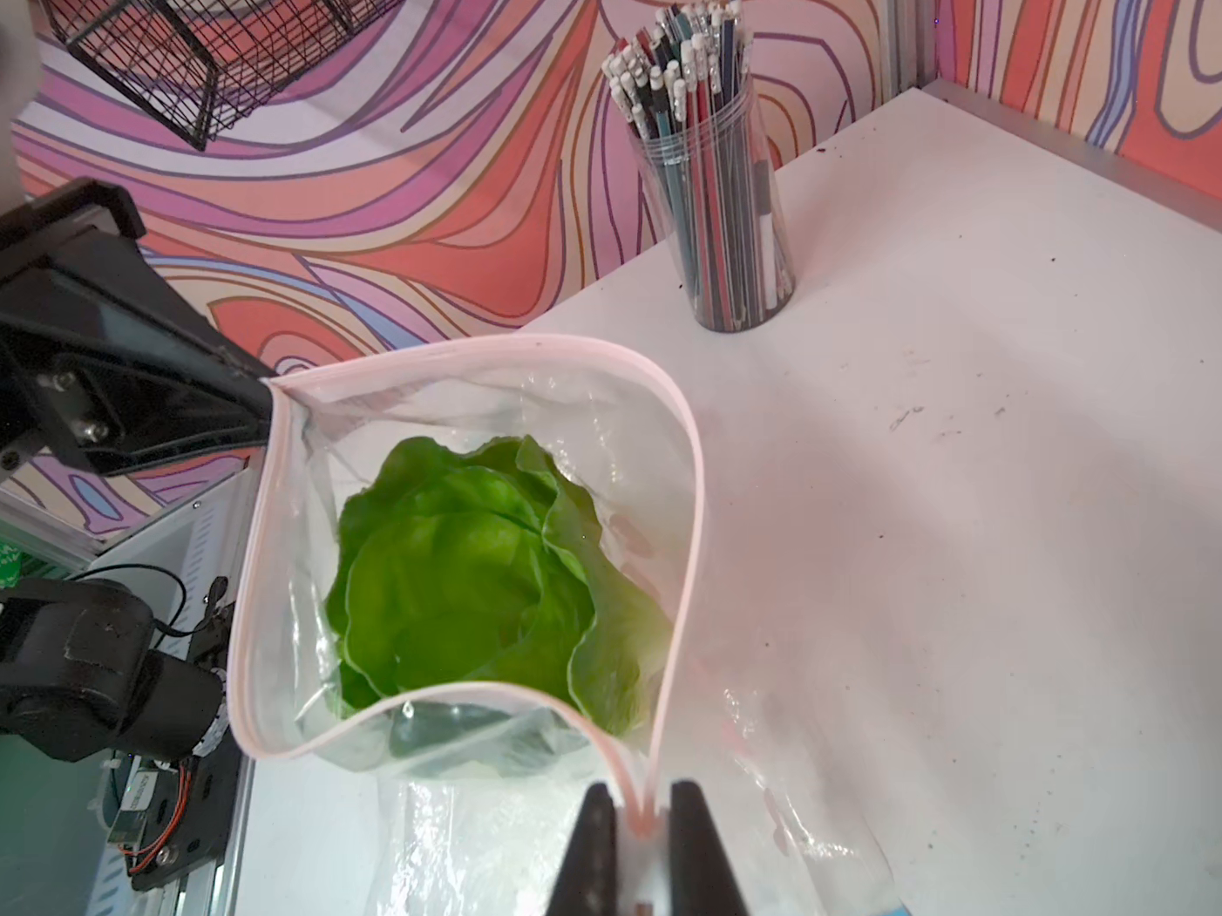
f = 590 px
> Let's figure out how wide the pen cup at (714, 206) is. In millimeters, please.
Just about 88 millimetres.
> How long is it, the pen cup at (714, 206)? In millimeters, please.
144 millimetres end to end.
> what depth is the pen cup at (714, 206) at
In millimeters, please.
Close to 392 millimetres.
